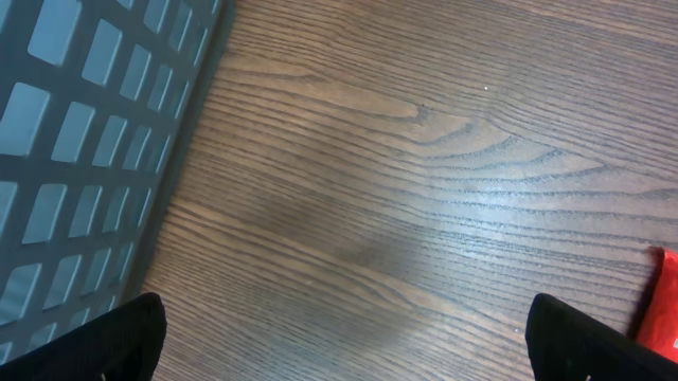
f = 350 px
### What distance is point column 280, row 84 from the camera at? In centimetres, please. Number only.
26.0

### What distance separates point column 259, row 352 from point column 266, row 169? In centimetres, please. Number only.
13.5

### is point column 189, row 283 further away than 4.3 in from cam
yes

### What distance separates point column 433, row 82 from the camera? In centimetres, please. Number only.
24.8

